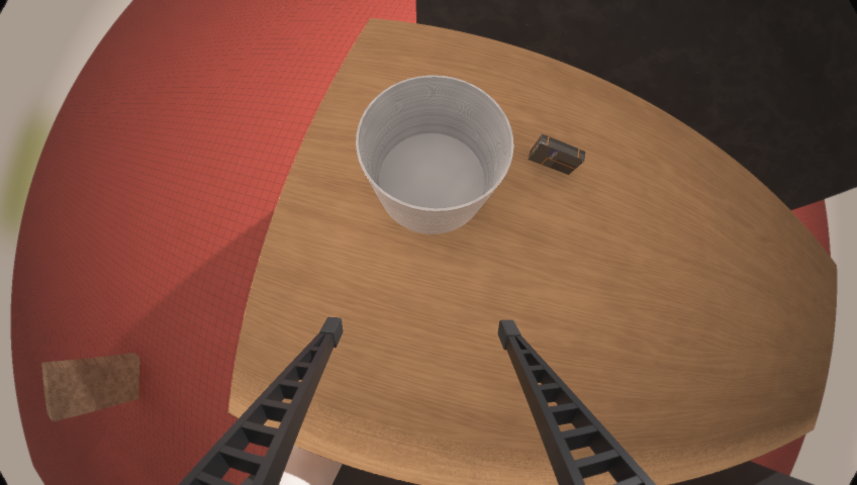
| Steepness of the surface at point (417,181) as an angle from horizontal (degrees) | 0 |
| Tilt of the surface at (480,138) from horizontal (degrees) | 88 |
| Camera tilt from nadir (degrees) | 10 |
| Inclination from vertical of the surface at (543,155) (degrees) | 0 |
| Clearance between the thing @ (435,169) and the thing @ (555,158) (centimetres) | 5.4 |
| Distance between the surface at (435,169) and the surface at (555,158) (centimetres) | 13.1 |
